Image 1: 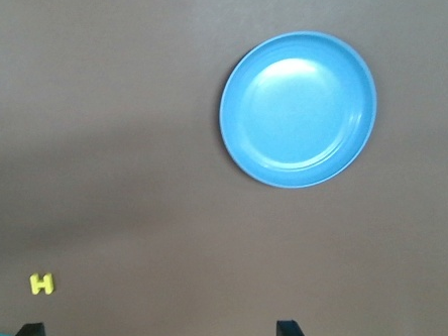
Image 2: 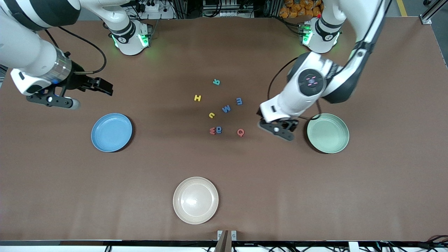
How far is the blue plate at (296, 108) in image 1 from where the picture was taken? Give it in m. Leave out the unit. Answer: 0.513
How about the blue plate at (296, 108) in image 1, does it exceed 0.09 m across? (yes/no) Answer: Yes
